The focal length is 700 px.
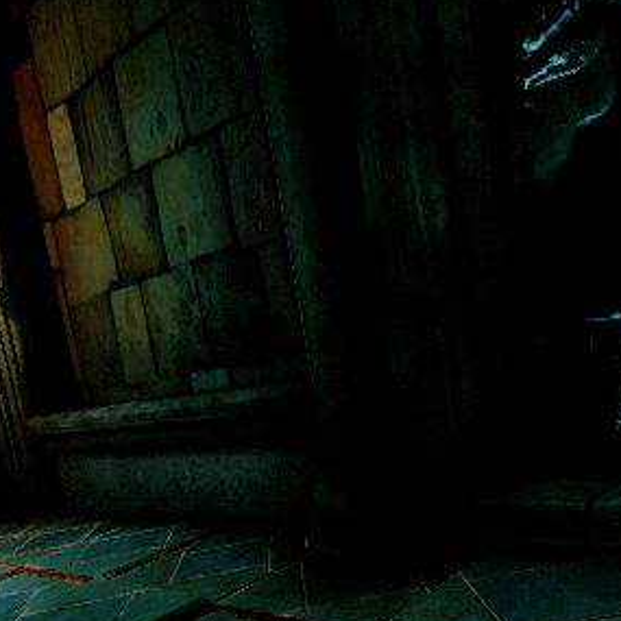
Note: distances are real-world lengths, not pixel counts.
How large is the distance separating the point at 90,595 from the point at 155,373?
2384mm

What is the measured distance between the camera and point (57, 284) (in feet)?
20.1

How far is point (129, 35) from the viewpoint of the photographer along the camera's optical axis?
5.15 m

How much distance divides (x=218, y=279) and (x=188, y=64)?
53.6 inches

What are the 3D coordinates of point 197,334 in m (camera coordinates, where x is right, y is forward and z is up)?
(-0.82, 5.00, -0.20)

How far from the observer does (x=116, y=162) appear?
5.39m

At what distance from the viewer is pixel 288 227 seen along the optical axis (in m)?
3.25

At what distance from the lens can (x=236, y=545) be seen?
376 cm

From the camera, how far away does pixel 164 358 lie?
207 inches

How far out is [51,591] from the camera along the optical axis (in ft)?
11.6

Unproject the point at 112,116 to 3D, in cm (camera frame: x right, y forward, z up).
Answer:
(-147, 537, 136)

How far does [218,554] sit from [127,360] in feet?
7.72

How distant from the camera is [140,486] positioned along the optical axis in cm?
508

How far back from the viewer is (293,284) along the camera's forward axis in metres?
3.53

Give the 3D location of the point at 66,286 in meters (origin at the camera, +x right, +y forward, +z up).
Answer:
(-2.12, 6.03, 0.17)
